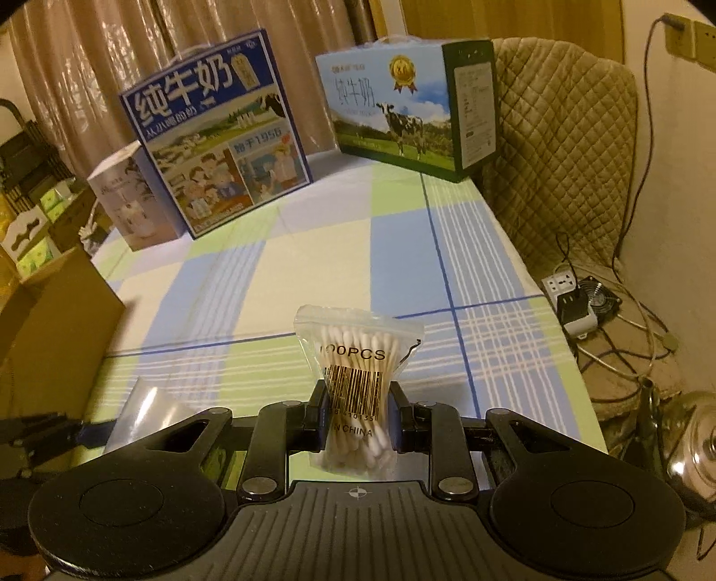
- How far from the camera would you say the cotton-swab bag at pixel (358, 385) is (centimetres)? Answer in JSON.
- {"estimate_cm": 13.7}
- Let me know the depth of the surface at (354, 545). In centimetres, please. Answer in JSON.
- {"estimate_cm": 4.3}
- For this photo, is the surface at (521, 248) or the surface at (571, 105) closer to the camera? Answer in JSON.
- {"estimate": "surface at (571, 105)"}
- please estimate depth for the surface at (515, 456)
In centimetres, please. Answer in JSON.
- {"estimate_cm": 6.3}
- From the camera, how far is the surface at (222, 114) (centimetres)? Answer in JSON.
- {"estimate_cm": 39.6}
